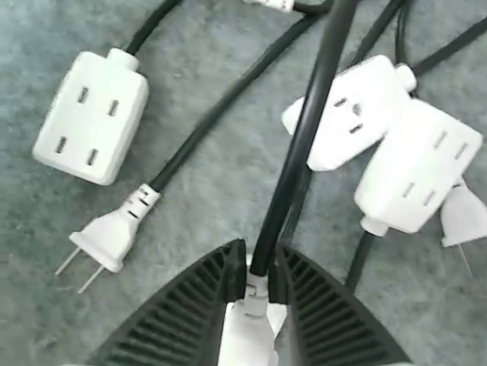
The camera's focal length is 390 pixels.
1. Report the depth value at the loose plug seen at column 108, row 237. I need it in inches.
about 6.6 inches
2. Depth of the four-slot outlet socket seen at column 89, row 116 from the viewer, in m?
about 0.160 meters
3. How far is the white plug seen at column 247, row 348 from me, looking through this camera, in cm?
about 13.0 centimeters
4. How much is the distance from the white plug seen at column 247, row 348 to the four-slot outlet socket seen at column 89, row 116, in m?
about 0.110 meters
